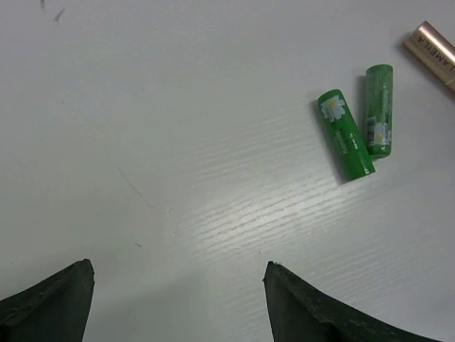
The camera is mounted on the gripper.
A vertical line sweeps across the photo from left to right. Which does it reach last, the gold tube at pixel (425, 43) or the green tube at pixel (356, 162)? The gold tube.
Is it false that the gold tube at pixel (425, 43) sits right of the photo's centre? No.
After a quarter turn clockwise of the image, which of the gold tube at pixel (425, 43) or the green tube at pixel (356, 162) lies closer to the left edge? The green tube.
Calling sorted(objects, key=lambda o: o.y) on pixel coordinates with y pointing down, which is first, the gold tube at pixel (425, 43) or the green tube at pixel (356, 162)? The gold tube.
